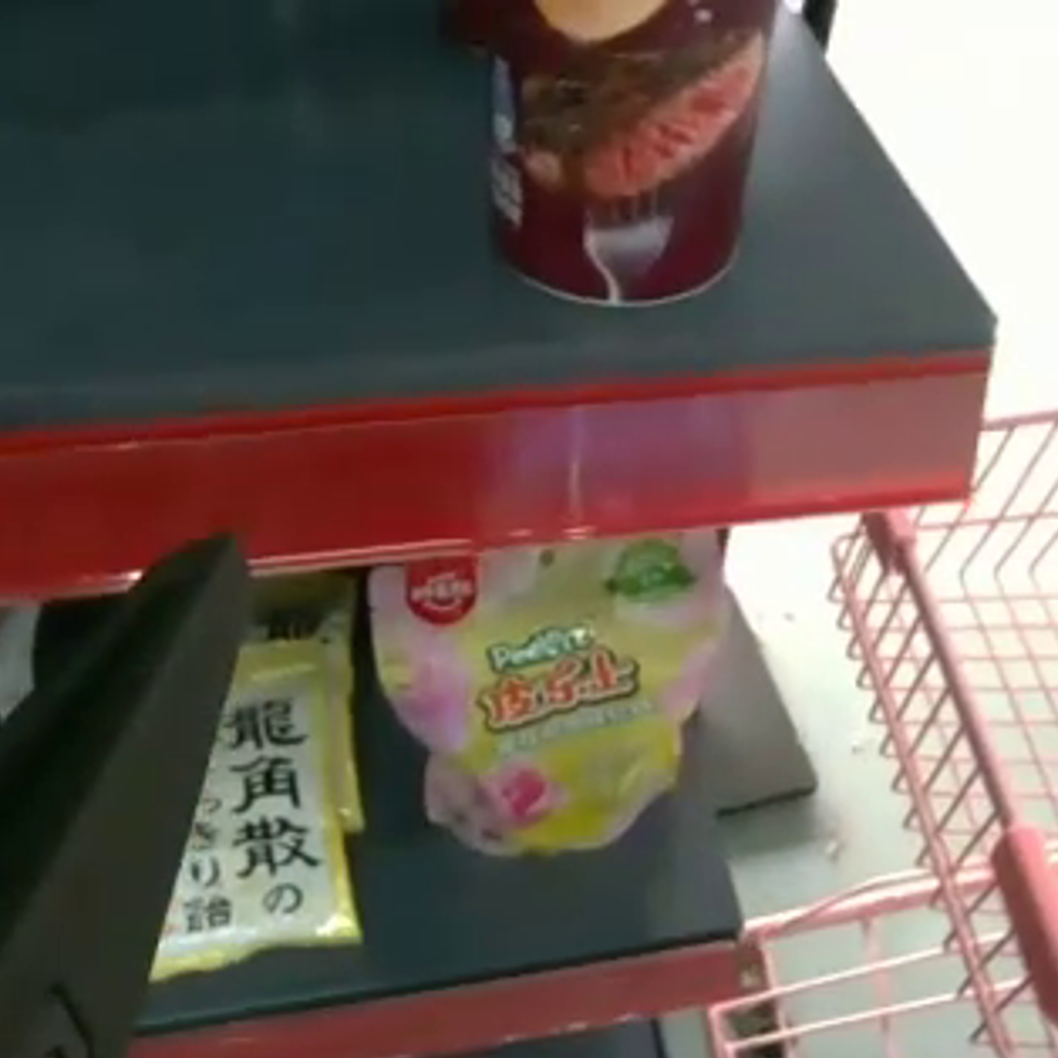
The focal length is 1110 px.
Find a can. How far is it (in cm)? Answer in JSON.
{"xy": [628, 79], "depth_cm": 23.3}
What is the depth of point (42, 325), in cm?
26.0
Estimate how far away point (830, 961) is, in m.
1.116
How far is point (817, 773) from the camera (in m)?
1.310
